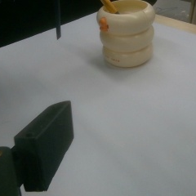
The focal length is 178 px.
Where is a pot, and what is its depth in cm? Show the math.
Location: (127, 34)
Endpoints: (100, 33), (153, 33)
Span in the image = 153 - 100 = 53 px
True span ~ 9.6 cm
Depth = focal length * true span / span in the image = 178 * 9.6 / 53 = 32.2 cm
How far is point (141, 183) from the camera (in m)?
0.19
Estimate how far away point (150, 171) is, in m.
0.20
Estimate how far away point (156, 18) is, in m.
0.57
